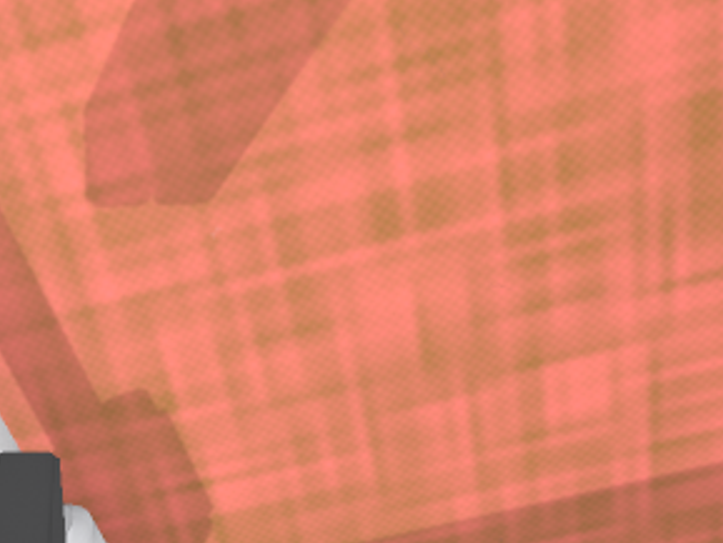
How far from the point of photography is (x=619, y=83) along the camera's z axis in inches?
7.47

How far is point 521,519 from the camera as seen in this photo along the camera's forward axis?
23.2 cm

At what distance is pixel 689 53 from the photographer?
19.1 cm

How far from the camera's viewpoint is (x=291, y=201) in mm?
183

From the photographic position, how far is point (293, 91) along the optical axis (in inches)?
6.83

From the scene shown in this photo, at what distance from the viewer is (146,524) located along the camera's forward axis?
0.207 m

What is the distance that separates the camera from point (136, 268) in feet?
0.591
